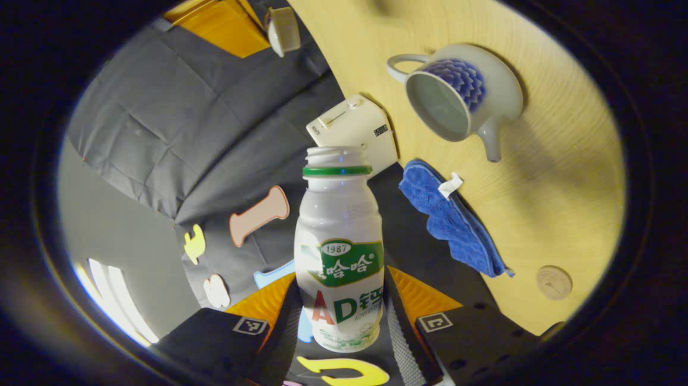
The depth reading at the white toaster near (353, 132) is 41.5 centimetres.
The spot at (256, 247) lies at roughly 65.6 centimetres from the camera.
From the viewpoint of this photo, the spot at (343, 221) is 9.6 centimetres away.
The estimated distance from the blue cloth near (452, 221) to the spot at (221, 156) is 94.0 centimetres.
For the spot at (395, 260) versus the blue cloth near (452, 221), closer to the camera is the blue cloth near (452, 221).
